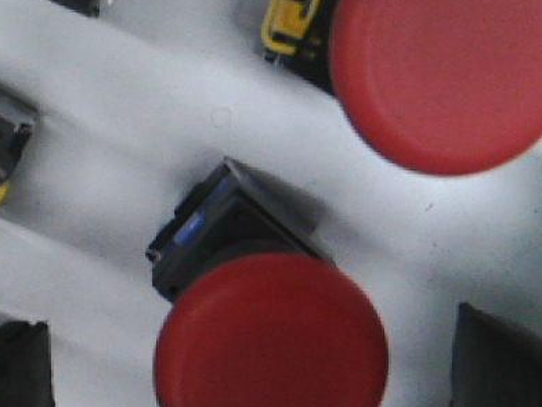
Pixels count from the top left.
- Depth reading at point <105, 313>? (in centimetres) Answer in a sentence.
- That's 18.1 centimeters.
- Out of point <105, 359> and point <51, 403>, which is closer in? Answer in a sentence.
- Point <51, 403> is closer.
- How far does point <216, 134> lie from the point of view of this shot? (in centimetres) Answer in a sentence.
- That's 17.4 centimeters.
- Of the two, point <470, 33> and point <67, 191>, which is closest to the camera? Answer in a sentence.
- I'd say point <470, 33>.
